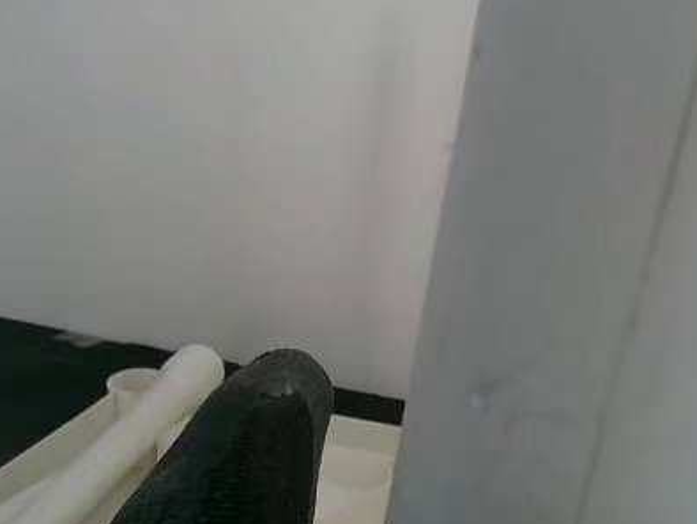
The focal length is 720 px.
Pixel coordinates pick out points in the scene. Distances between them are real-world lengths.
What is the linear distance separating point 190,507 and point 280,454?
0.012m

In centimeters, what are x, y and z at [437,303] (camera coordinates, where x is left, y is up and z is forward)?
(-0.8, -0.4, 6.5)

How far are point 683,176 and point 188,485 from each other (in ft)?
0.171

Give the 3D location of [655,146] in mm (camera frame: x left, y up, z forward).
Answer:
(-25, 10, 58)

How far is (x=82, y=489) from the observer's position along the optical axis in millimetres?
460

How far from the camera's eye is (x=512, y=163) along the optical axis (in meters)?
0.060

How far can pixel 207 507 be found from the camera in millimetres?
66

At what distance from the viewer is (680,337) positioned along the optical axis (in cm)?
5.5

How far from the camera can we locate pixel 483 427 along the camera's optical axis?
60mm

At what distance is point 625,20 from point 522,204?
18 mm

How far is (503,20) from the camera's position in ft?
0.207

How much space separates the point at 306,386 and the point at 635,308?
0.045m

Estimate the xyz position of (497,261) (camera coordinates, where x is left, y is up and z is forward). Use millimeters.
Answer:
(-12, 0, 59)

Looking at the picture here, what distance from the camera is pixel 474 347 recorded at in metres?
0.060

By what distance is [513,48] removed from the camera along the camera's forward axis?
0.203 feet

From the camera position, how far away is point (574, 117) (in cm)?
5.9
